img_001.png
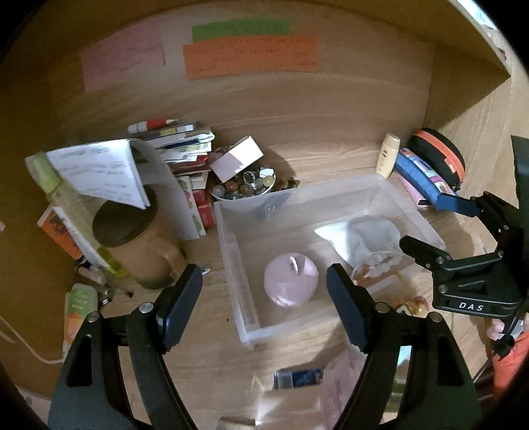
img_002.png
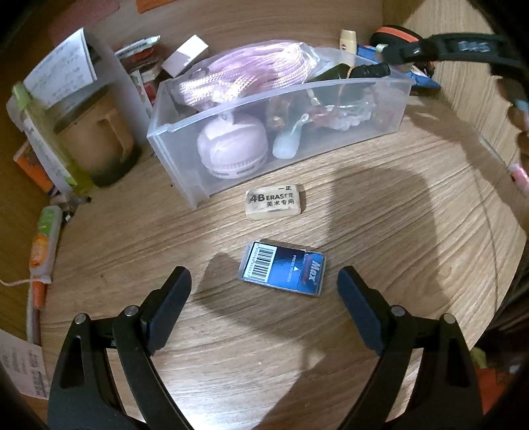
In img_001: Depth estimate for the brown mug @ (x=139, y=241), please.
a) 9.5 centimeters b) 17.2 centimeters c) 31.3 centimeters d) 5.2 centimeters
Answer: b)
